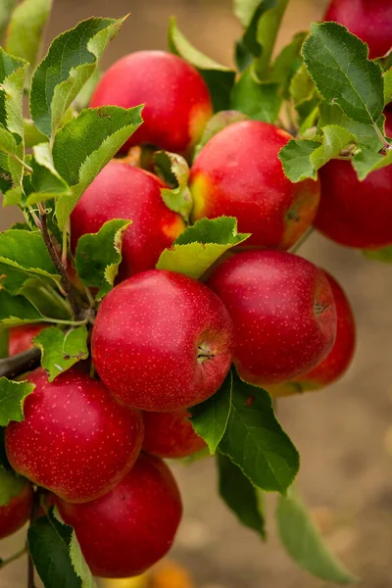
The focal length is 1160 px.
Judging by the image, how wide do you think the ripe red apple located at (162,341) is? Reply in plain English.
Answer: I'd put it at 72 millimetres.
How far is it from the green leaf located at (89,149) over to the ripe red apple located at (162,341)? Reply in plain English.
Answer: Around 102 millimetres, point to point.
How far does the camera sit from the ripe red apple located at (162,341)? Reply in plain English.
Answer: That's 583 millimetres.
